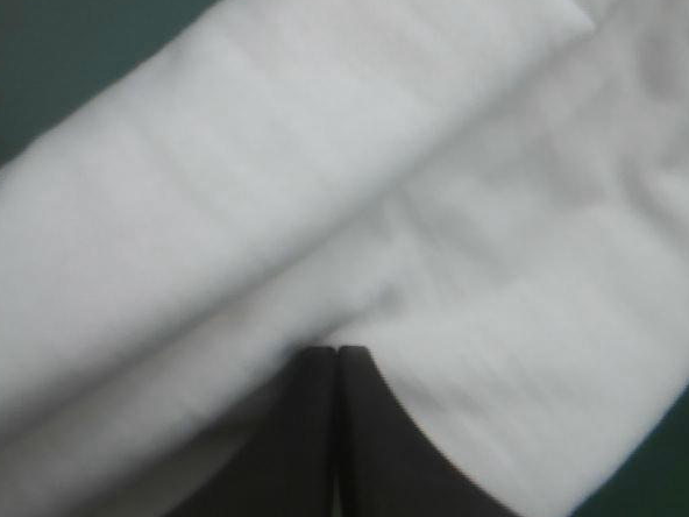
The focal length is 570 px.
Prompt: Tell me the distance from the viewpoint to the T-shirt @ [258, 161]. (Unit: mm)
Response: Roughly 109 mm.

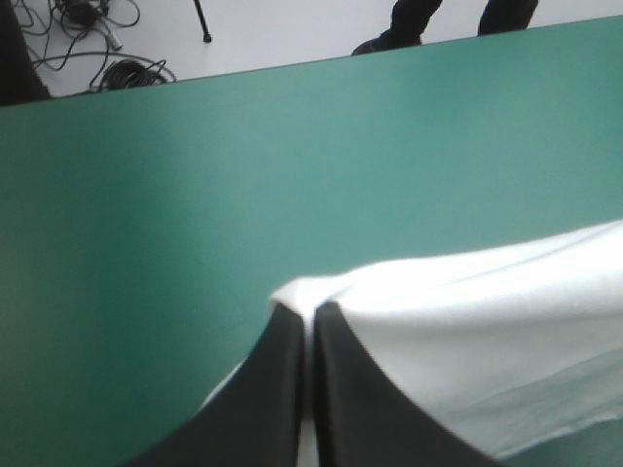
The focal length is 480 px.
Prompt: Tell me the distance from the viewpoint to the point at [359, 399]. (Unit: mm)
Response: Roughly 75 mm.

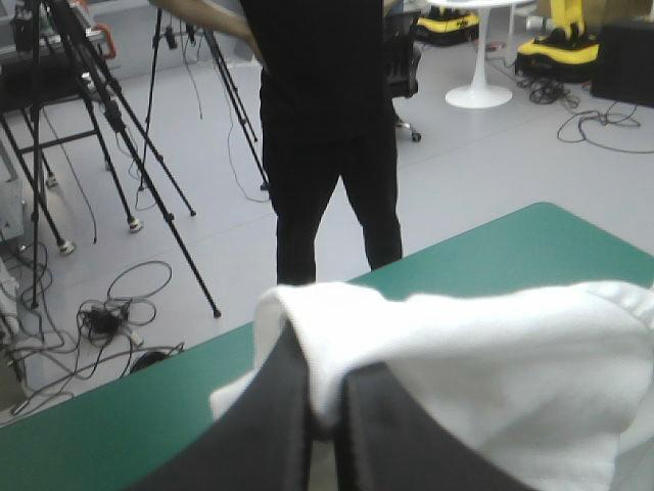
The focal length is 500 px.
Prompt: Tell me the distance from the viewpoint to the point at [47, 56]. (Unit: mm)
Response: Roughly 2317 mm.

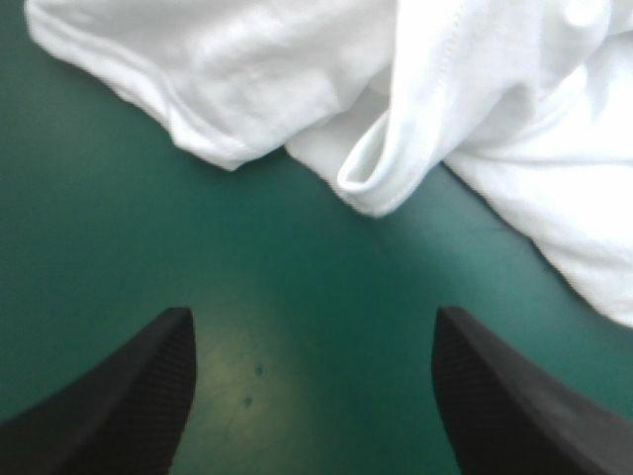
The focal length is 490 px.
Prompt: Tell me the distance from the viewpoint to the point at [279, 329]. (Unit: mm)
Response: Roughly 213 mm.

